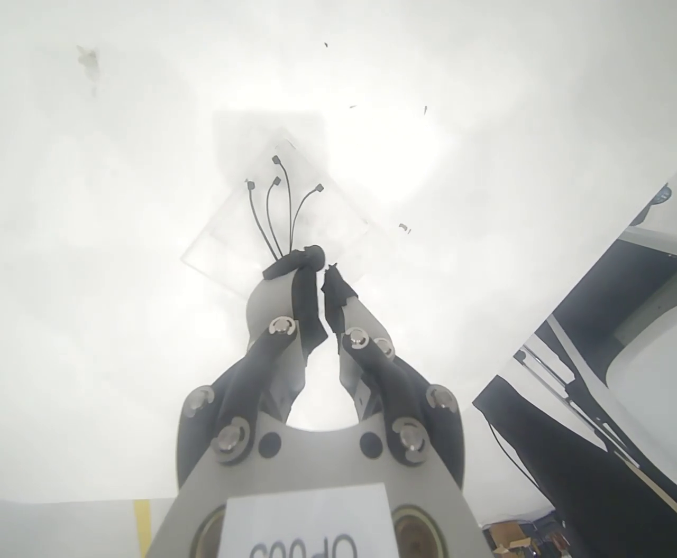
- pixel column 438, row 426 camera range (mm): 66
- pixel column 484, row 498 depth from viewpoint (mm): 2554
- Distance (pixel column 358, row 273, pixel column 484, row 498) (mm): 3752
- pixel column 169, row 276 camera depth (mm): 192
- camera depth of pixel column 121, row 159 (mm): 150
